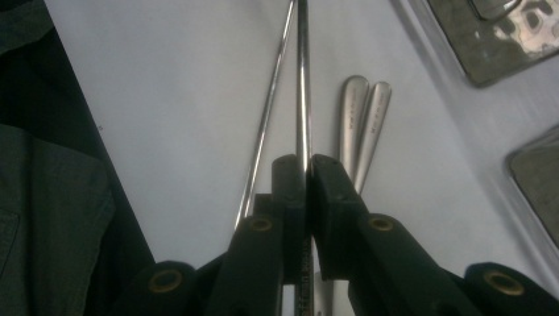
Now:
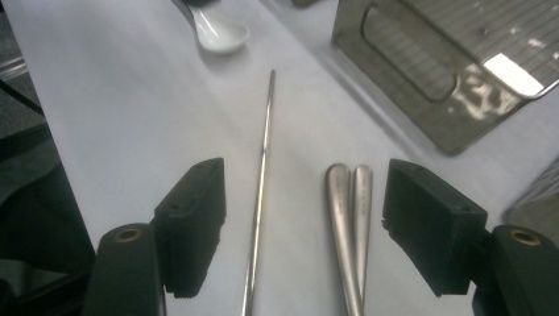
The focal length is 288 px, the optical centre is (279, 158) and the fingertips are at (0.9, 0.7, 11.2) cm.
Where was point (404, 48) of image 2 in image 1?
out of view
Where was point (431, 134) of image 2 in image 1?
[464, 61]
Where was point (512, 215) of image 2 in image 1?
[517, 157]
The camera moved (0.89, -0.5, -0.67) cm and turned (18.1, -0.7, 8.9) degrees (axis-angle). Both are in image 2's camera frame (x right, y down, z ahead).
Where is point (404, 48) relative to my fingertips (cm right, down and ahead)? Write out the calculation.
Match in image 1: out of view, so can't triangulate
Depth by eye ~ 20.0 cm
Right of the camera = (x - centre x) * depth / focal length = (404 - 279) * 20.0 / 288 = 8.7 cm
Down from the camera = (y - centre y) * depth / focal length = (48 - 158) * 20.0 / 288 = -7.6 cm
From the fingertips = (right, down, depth) - fingertips = (8.7, -7.6, 20.0) - (0.9, 0.7, 11.2) = (7.8, -8.3, 8.8) cm
Between the fingers? no
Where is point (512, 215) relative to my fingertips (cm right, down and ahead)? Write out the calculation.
Match in image 1: (517, 157)
Lens distortion: small
With the camera's turn undone = (517, 157) rotated by (-18.1, 0.7, -8.9) degrees = (534, 211)
Parallax in x = 534 - 512 = 22 px
Pixels from centre = 534 - 279 = 255 px
Depth = (focal length * move right - pixels from centre * move ahead) / parallax = (288 * 0.89 - 255 * (-0.67)) / 22 = (256.32 - (-170.85)) / 22 = 427.17 / 22 = 19.4 cm
Right of the camera ~ 15.9 cm
Down from the camera ~ 3.9 cm
From the fingertips = (right, down, depth) - fingertips = (15.9, 3.9, 19.4) - (0.9, 0.7, 11.2) = (15.0, 3.2, 8.2) cm
Between the fingers? no
